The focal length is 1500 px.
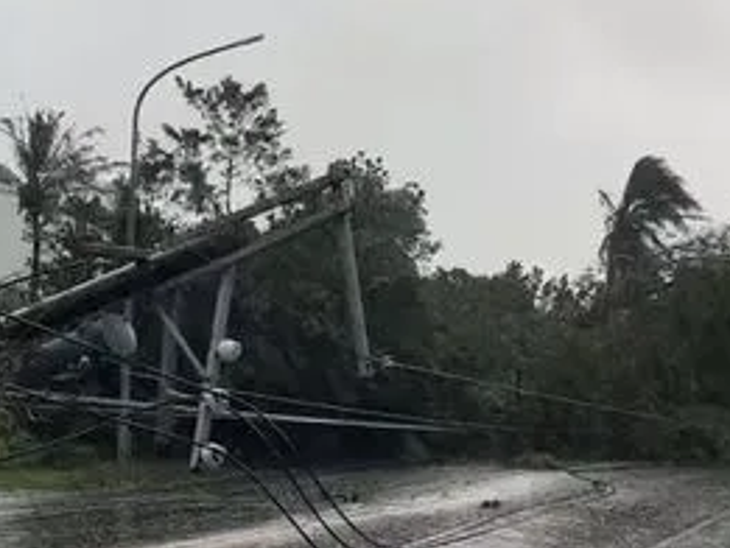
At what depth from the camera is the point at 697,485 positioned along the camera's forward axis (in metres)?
28.3

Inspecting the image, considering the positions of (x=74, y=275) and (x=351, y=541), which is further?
(x=74, y=275)

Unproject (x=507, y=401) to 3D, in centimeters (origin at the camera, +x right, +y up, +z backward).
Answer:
(349, -314, -3749)

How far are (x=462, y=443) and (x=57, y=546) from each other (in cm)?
2329

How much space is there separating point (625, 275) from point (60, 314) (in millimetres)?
28925

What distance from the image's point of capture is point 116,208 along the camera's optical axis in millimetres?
34840

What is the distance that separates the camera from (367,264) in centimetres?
3607

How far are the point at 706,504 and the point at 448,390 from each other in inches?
570

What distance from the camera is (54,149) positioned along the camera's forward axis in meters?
46.3

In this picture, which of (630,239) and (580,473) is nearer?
(580,473)

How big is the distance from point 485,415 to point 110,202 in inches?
413

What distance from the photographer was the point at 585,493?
24408mm

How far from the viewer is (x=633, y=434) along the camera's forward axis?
37708 mm

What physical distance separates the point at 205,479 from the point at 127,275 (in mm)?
9026

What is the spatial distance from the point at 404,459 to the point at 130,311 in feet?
49.9

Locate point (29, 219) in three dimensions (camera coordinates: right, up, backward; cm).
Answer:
(-1001, 165, -4423)

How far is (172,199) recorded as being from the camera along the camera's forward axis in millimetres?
39094

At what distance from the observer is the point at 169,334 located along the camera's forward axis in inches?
947

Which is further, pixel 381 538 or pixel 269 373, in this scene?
pixel 269 373

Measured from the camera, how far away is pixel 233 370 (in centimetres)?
3336

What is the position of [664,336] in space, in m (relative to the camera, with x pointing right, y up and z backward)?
(7.38, -1.58, -38.30)

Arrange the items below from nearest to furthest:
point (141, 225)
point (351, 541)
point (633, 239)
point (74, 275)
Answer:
point (351, 541), point (74, 275), point (141, 225), point (633, 239)

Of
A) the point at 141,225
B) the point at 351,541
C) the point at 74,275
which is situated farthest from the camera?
the point at 141,225
